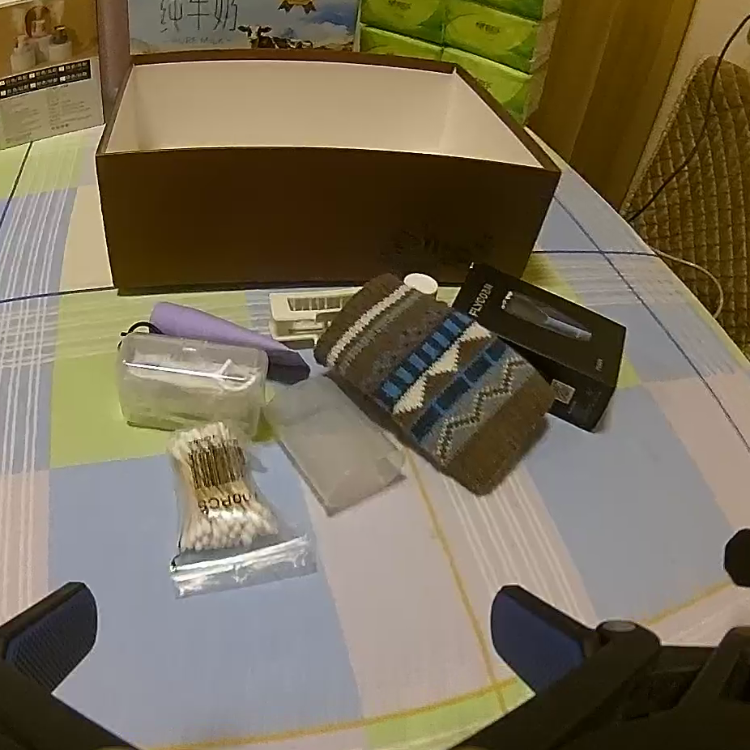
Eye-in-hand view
The horizontal direction the knitted pouch must move in the image to reach the brown box at [308, 168] is left.
Since the brown box at [308, 168] won't move, the small carton at [37, 29] must go to the right in the image to meet it.
The black carton at [573, 343] sits, compared with the brown box at [308, 168], to the right in the photo.
The brown box at [308, 168] is the target; the vertical direction the small carton at [37, 29] needs to travel in the image is down.
